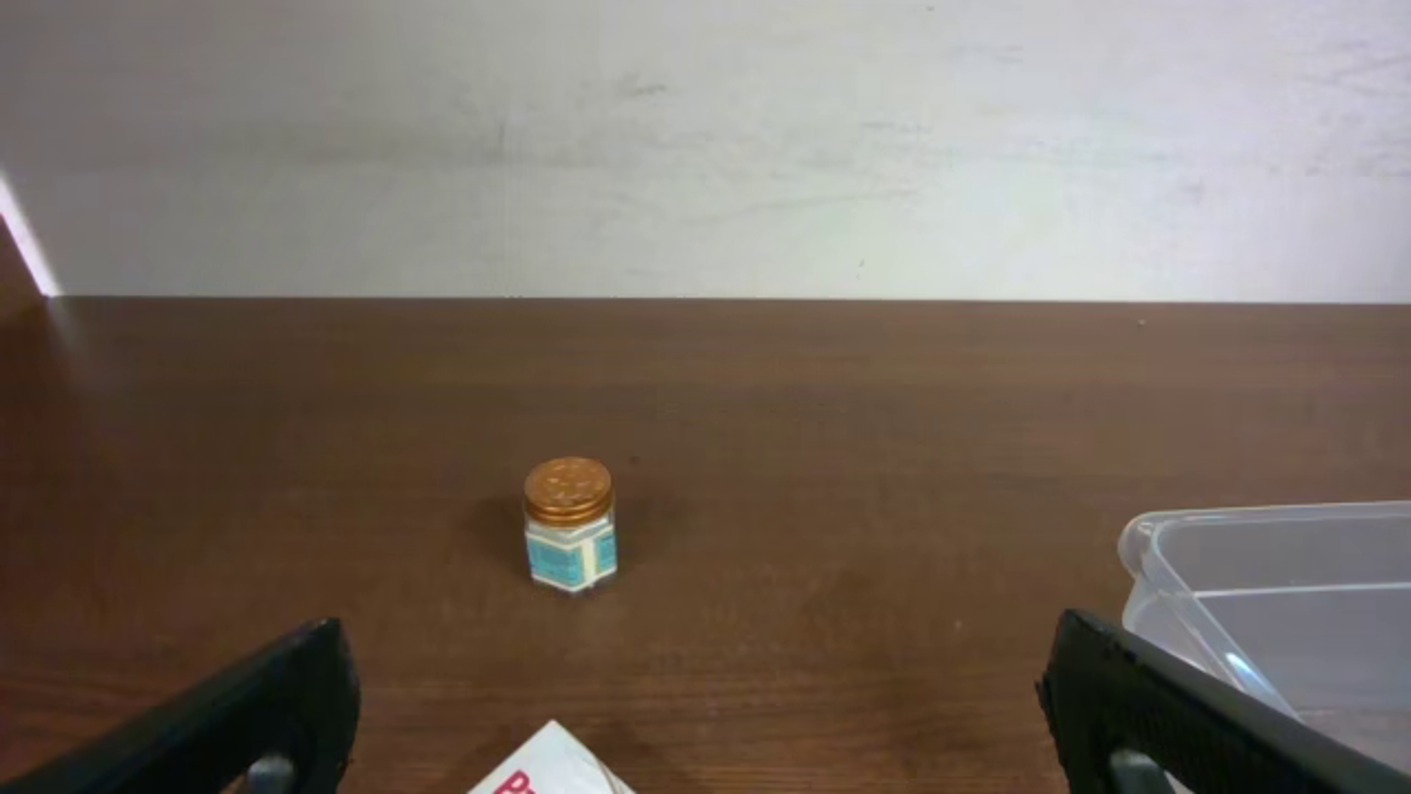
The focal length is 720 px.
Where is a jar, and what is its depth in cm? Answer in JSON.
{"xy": [569, 539], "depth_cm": 30.6}
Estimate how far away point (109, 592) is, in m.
0.324
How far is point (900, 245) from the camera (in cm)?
60.0
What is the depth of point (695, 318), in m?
0.594
